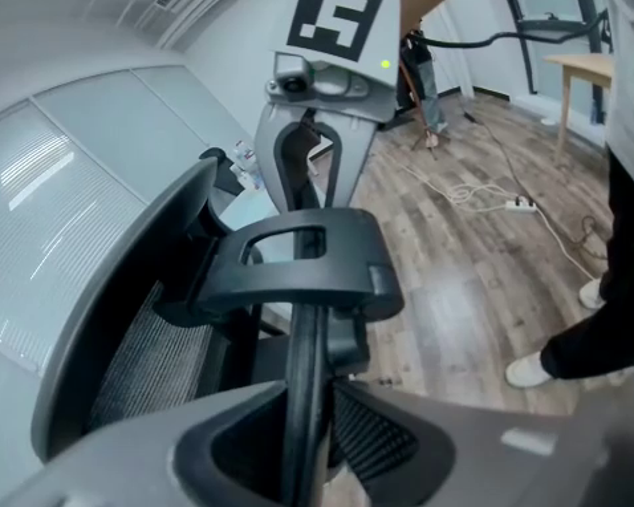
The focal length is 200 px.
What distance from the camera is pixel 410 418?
0.192 feet

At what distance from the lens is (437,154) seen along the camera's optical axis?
1896 millimetres

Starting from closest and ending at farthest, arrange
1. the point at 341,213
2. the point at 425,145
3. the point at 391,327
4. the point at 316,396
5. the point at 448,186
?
the point at 316,396, the point at 341,213, the point at 391,327, the point at 448,186, the point at 425,145

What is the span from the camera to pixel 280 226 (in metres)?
0.128

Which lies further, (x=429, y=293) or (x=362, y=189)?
(x=362, y=189)

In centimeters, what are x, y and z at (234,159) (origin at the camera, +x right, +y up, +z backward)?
(-97.2, 116.0, -223.8)

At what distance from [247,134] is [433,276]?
11.307 feet

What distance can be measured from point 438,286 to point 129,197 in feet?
7.142

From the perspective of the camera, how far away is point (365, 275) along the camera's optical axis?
0.105 meters

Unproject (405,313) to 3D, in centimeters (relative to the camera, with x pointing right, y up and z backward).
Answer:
(51.7, -33.7, -108.2)

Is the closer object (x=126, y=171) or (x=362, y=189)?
(x=126, y=171)

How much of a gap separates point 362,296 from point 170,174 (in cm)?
209.4

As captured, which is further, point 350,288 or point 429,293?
point 429,293

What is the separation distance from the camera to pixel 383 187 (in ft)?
6.534

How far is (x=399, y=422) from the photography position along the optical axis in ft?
0.191

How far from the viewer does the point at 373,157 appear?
254.5 centimetres

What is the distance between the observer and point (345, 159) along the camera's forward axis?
16.1 centimetres

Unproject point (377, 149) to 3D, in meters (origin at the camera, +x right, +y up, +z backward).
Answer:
(0.835, 1.443, -2.640)

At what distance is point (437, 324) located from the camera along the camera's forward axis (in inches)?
37.45

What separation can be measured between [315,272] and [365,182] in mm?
2361

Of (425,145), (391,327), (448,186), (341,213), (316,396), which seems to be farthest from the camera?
(425,145)

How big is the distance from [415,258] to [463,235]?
0.356 metres

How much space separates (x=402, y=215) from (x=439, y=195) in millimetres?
355
